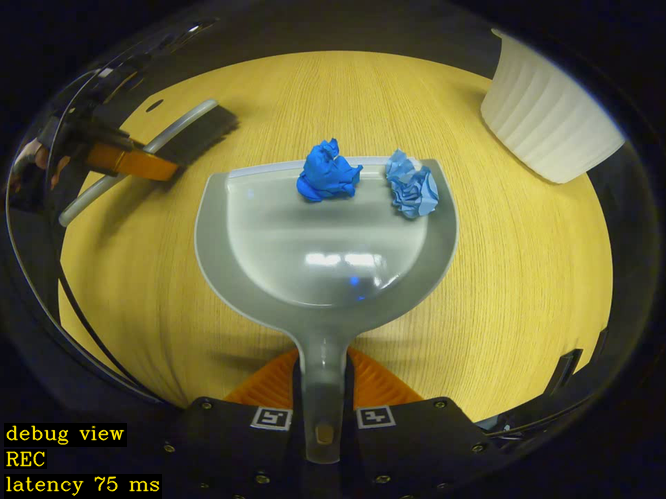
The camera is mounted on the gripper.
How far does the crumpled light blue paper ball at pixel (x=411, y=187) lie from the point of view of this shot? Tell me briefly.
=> That's 16.3 cm.
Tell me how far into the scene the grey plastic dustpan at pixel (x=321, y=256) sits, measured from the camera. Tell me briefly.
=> About 17.0 cm from the camera.
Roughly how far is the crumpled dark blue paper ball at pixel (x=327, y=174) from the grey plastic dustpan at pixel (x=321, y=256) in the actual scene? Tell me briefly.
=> Approximately 7.1 cm.
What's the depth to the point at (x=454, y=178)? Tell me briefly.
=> Depth: 18.8 cm.
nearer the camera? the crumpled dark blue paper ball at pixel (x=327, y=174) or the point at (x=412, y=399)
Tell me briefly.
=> The point at (x=412, y=399) is closer to the camera.
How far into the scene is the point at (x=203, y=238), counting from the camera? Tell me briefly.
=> About 14.7 cm.
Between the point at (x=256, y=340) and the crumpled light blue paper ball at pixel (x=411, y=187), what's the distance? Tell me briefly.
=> roughly 18.9 cm
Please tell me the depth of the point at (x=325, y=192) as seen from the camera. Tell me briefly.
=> The camera is 17.0 cm from the point at (x=325, y=192).
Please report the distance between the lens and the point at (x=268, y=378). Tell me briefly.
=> Close to 9.8 cm.
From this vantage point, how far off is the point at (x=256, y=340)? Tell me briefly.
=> The camera is 16.1 cm from the point at (x=256, y=340).
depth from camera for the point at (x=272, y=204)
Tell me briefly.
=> Approximately 17.9 cm.
